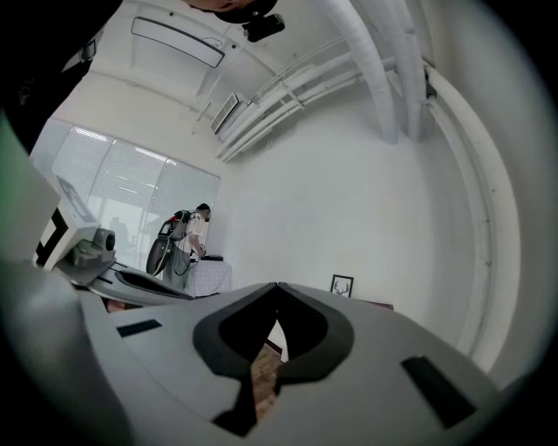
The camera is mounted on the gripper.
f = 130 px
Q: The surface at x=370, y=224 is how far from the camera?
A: approximately 0.82 meters
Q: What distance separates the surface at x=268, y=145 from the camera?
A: approximately 2.12 meters
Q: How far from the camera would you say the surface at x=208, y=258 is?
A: approximately 2.19 meters
